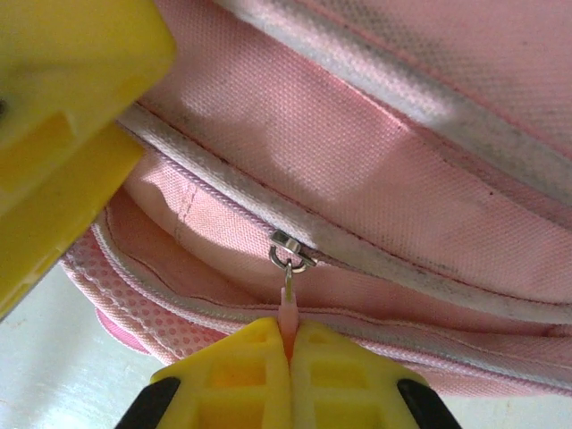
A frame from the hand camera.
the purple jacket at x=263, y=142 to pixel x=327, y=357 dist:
Not in view.
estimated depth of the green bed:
No green bed in view.
